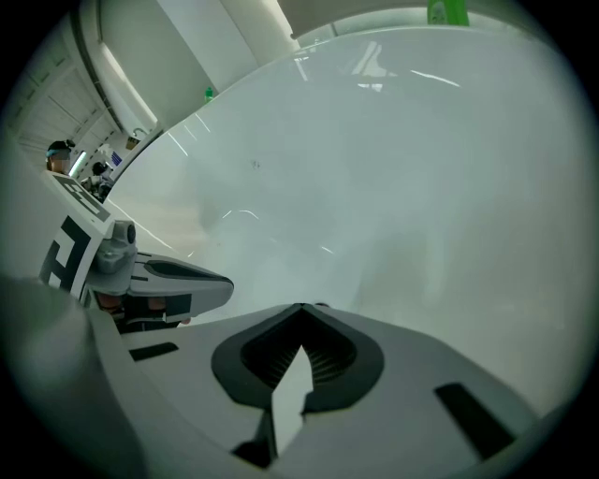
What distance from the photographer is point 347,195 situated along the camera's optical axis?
26.6cm

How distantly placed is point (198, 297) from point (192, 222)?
0.727 meters

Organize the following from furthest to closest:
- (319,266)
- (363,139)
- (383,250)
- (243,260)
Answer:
(243,260) → (319,266) → (383,250) → (363,139)

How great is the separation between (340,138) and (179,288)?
0.294 m

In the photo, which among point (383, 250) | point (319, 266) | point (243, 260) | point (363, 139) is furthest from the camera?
point (243, 260)

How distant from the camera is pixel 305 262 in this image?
14.98 inches

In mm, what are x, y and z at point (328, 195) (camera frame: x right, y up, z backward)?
(60, 89, -292)

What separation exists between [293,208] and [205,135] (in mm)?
413

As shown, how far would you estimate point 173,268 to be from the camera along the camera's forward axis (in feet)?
0.377

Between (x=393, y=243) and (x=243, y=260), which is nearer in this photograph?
(x=393, y=243)

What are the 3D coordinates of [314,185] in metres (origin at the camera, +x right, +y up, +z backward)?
(0.029, 0.113, -0.295)

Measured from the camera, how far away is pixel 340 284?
1.021 ft

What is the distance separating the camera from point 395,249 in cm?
23.3

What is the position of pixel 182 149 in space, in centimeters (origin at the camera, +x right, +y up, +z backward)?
(-53.2, 40.0, -46.5)

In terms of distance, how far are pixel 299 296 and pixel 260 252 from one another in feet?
0.657

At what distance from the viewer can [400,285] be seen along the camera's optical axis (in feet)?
0.723

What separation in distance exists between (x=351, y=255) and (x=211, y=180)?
59.5 cm

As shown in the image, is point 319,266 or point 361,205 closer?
point 361,205

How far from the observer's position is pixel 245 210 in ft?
1.709

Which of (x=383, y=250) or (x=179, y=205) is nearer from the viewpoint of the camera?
(x=383, y=250)

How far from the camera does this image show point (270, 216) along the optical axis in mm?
448

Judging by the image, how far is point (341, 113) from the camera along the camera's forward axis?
0.181 meters

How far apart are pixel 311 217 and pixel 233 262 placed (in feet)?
1.139
